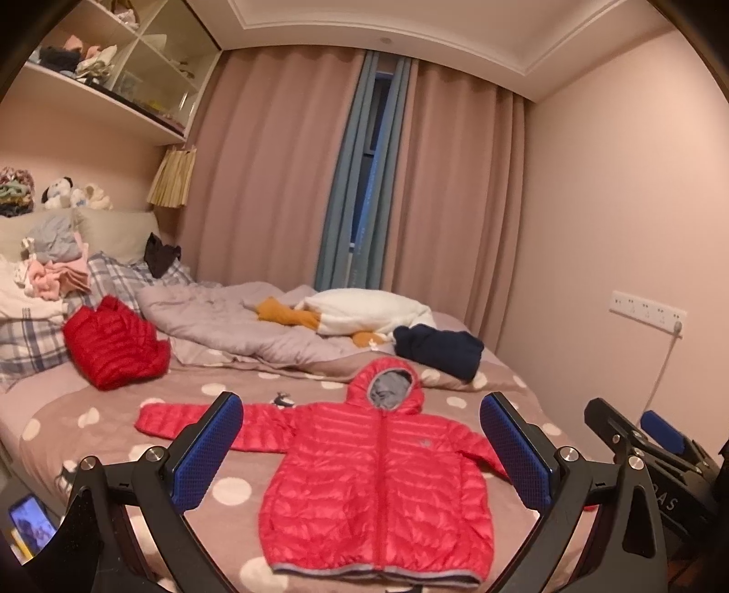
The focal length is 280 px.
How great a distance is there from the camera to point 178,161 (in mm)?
1279

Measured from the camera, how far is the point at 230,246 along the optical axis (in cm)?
158.3

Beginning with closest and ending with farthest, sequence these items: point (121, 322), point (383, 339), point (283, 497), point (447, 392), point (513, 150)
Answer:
1. point (283, 497)
2. point (121, 322)
3. point (447, 392)
4. point (383, 339)
5. point (513, 150)

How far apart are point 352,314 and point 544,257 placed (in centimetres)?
117.9

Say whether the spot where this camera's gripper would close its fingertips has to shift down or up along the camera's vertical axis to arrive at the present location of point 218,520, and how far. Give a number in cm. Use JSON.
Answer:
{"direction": "down", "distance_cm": 27.6}

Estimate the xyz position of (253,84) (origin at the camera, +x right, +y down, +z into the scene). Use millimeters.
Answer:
(-748, -1558, 1333)

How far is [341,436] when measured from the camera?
55.1cm

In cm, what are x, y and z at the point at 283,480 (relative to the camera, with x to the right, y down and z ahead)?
(-13.4, 27.8, 39.9)

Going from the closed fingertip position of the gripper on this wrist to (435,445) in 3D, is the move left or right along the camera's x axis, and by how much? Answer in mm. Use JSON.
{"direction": "right", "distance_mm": 162}

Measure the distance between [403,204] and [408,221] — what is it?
0.11 metres

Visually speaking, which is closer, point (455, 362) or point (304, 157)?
point (455, 362)

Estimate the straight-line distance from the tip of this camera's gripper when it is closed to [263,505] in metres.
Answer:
0.37

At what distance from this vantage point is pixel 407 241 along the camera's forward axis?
159.6 cm

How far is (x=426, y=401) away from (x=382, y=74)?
1.95 metres

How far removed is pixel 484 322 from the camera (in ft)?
5.74

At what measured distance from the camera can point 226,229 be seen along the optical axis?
1.55m

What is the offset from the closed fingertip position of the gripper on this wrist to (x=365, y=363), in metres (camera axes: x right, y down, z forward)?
(0.008, 0.118, 0.729)

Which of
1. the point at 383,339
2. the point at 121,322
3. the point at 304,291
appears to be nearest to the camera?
the point at 121,322

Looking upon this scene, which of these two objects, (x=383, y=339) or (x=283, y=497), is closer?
(x=283, y=497)

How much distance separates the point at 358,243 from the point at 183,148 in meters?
1.36

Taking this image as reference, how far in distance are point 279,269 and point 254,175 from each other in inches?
24.49

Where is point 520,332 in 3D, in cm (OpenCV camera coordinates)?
(96.2, 11.7, 153.4)

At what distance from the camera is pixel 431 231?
1604mm

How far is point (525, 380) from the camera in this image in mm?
1394

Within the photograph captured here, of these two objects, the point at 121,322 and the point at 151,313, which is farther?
the point at 151,313

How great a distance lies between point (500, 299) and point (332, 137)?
1470 mm

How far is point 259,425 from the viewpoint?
0.53 m
